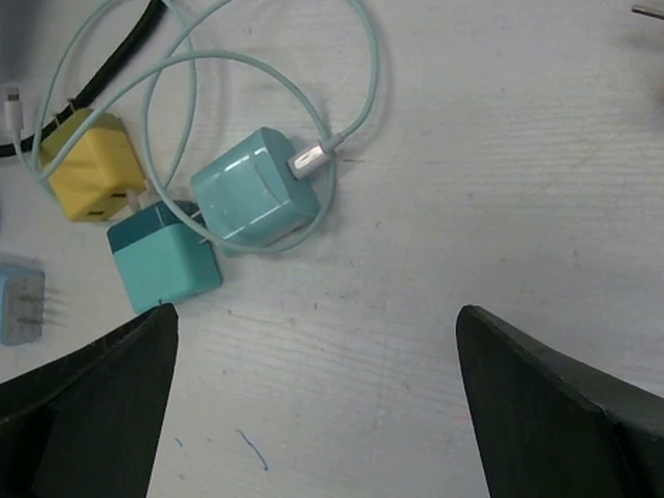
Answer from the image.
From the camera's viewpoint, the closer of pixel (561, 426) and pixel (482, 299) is pixel (561, 426).
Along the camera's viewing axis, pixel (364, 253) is 23.9 centimetres out.
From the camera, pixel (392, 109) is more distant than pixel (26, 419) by 15.7 centimetres.
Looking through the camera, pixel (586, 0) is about 20.3 centimetres away.
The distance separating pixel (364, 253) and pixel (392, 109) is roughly 6.2 centimetres.
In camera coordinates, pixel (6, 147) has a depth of 31.3 centimetres.
